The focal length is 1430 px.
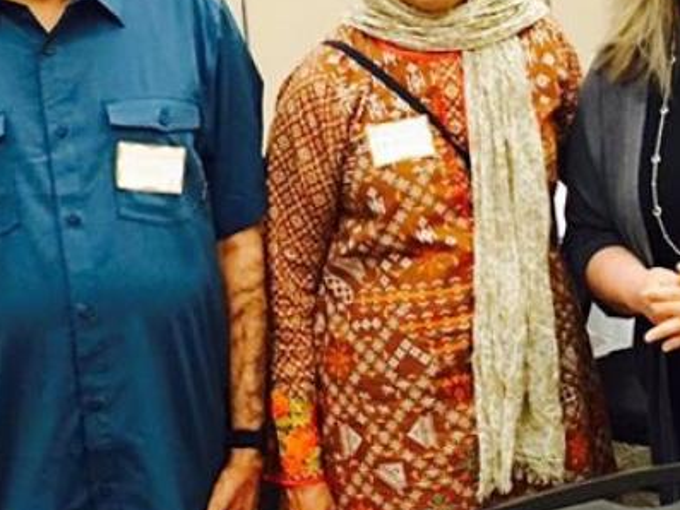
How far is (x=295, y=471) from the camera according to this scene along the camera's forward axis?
2.07 m

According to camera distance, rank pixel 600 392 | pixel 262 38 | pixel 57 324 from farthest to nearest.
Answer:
pixel 262 38, pixel 600 392, pixel 57 324

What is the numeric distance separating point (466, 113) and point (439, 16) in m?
0.15

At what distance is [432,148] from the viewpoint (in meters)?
1.98

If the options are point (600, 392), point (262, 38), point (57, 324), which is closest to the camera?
point (57, 324)

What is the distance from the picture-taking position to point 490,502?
2.07 metres

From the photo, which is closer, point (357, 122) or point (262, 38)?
point (357, 122)

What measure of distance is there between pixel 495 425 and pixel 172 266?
1.71 ft

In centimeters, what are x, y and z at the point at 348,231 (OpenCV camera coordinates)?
(1, -3, 202)

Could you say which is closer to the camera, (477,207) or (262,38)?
(477,207)

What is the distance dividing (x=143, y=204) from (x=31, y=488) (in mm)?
397

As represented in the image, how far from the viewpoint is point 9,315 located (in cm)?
182

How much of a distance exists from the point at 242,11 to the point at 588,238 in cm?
335

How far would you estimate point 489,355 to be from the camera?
2010mm

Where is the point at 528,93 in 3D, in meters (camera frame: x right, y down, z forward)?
(0.27, -0.23, 2.03)

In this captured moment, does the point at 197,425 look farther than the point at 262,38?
No

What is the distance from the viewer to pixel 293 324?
2026 mm

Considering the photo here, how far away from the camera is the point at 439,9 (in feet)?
6.59

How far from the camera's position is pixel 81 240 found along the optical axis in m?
1.83

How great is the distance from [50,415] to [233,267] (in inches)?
13.0

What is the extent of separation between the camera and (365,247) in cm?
201

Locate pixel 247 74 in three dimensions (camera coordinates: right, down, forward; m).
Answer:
(-0.13, -0.25, 1.98)

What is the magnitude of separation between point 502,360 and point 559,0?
383 centimetres
